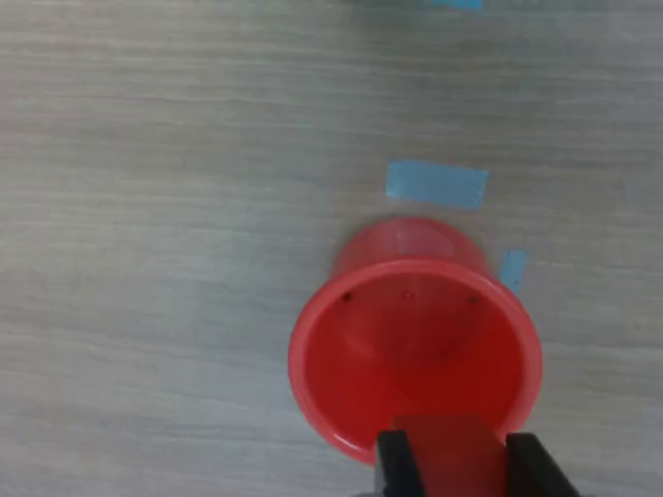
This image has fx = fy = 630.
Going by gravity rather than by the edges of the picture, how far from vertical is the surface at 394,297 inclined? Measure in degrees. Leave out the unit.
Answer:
89
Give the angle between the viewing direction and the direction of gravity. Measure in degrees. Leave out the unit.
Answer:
23
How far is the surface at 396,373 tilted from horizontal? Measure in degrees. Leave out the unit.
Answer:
84
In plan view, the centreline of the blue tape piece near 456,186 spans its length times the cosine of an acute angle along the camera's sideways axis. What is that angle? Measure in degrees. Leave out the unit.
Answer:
8
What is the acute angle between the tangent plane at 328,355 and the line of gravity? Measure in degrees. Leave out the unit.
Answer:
4
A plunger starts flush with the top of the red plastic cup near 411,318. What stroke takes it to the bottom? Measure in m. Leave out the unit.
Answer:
0.067
